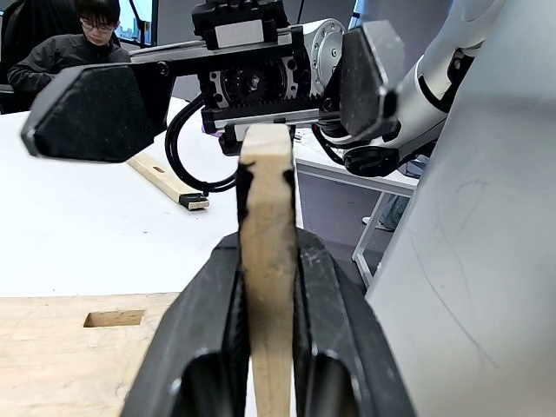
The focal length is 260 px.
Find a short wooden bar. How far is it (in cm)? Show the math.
Position in the image: (268, 260)
Endpoints: (241, 271), (297, 269)
Span in pixels = √((297 - 241)² + (271 - 269)²) = 56 px
Physical span ≈ 1.4 cm
Depth = focal length · physical span / span in pixels = 260 · 1.4 / 56 = 6.5 cm
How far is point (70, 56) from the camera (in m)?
1.252
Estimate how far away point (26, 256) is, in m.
0.252
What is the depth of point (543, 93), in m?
0.076
